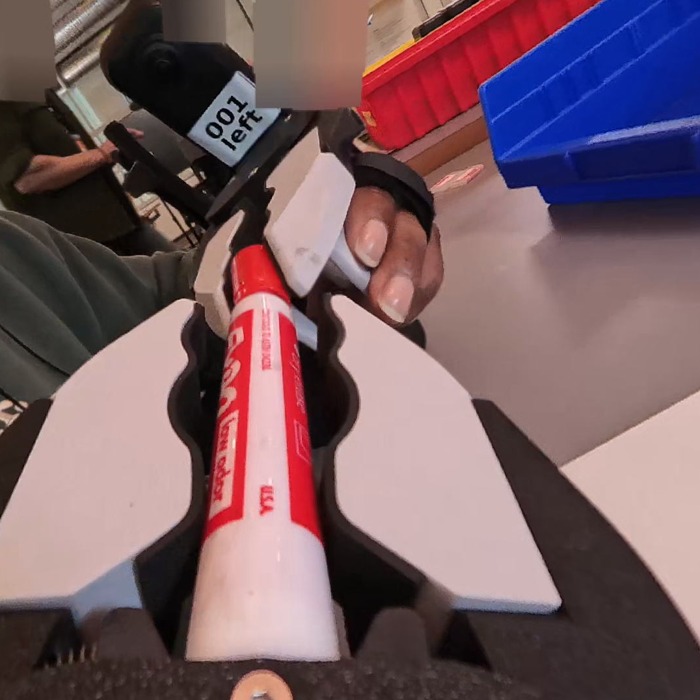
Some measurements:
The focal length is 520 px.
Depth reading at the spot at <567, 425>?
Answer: approximately 236 millimeters
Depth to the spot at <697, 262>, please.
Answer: approximately 288 millimeters
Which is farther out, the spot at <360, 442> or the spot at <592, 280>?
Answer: the spot at <592, 280>
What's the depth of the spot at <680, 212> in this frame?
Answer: approximately 334 millimeters
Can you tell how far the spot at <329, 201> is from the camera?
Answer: approximately 161 millimeters
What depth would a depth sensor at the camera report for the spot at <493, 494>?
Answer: approximately 81 millimeters
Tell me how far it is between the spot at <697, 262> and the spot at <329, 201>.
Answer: approximately 214 millimeters
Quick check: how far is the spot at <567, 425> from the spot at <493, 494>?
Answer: approximately 169 millimeters
